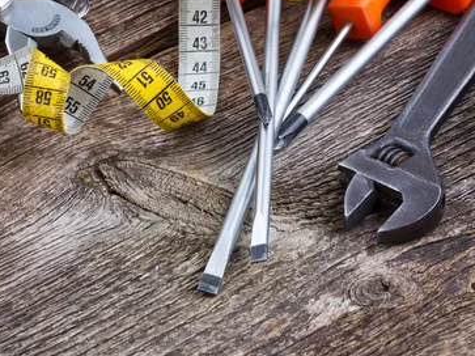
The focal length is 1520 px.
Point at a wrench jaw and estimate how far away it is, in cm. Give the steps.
Pixel: (390, 193)
Opposite edges: (339, 169), (441, 215)
Size in pixels = √((441 - 339)² + (215 - 169)²) = 112 px
Actual size ≈ 4.3 cm
Depth = focal length · actual size / size in pixels = 1520 · 4.3 / 112 = 58.4 cm
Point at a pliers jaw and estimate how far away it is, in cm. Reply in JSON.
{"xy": [41, 26], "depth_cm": 63.4}
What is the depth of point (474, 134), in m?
0.61
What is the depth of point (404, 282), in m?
0.57
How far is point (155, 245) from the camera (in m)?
0.59
